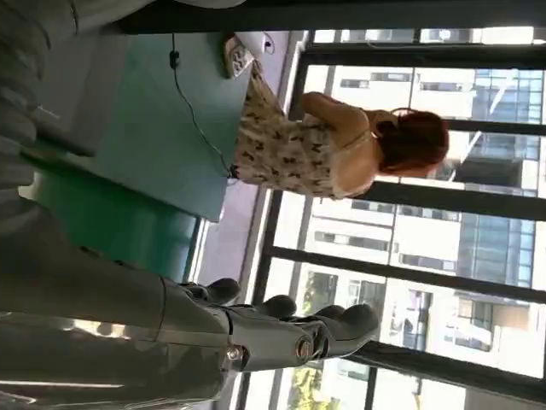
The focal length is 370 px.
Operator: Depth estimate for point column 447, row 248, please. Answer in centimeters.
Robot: 228.4 cm
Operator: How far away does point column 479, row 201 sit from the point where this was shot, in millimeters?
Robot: 2278 mm
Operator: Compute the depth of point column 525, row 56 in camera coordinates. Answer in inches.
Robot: 92.6 in
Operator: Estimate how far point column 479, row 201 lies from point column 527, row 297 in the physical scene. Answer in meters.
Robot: 0.619 m
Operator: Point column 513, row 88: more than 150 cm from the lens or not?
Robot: yes
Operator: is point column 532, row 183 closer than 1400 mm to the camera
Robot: no
